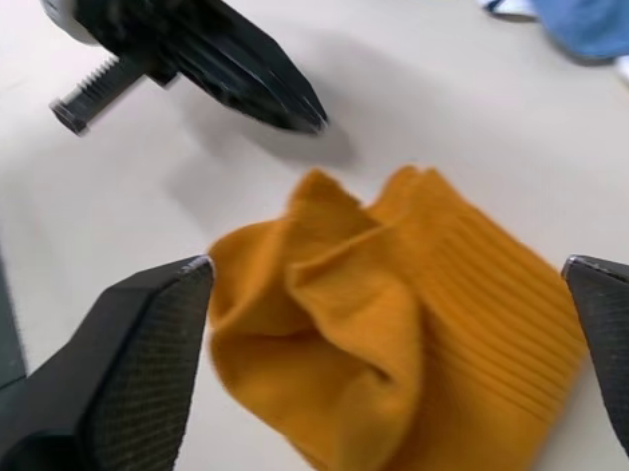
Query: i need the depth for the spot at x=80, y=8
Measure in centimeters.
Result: approximately 21.2 centimeters
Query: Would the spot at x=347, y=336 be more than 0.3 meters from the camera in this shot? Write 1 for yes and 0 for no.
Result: 0
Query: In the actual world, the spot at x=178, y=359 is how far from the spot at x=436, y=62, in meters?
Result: approximately 0.211 meters
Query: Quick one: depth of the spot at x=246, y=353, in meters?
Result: approximately 0.157 meters
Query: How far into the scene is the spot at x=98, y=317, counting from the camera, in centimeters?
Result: approximately 7.4 centimeters
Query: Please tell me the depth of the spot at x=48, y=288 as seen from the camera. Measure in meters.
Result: approximately 0.261 meters
